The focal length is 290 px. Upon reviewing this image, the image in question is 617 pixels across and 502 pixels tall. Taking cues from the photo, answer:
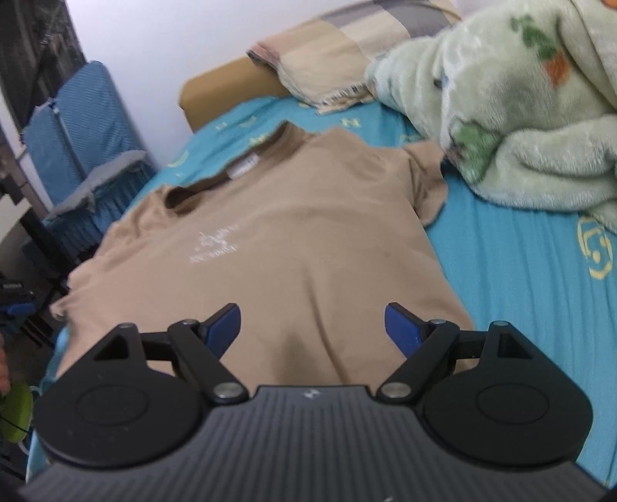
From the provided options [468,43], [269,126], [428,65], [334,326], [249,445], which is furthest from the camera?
[269,126]

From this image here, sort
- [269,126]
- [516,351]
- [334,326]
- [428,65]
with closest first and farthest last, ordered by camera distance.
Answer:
[516,351], [334,326], [428,65], [269,126]

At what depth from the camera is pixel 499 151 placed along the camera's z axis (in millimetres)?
254

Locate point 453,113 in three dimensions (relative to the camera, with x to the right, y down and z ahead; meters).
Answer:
(0.152, -0.136, 0.264)

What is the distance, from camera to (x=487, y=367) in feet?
0.189

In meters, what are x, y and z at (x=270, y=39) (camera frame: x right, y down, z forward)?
(-0.132, -0.602, 0.711)

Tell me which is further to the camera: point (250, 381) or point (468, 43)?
point (468, 43)

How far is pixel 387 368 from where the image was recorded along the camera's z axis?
17.0 centimetres

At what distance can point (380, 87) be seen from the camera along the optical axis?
49.4cm

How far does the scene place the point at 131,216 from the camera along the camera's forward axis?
0.419 metres

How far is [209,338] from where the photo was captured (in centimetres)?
9.4

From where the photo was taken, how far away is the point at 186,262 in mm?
308

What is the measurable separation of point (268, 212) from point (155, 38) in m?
1.059

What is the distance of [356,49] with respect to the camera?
63.4 centimetres

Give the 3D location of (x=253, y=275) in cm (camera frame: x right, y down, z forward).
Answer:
(-5.5, 3.3, 25.4)

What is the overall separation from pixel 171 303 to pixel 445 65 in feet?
1.336

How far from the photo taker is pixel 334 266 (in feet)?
0.787

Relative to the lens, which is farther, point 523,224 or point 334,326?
point 523,224

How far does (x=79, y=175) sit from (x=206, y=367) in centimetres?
160.0

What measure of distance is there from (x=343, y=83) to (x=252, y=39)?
50.1 cm

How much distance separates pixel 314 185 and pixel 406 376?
0.294 m

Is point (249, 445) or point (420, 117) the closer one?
point (249, 445)

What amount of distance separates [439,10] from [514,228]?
0.807m
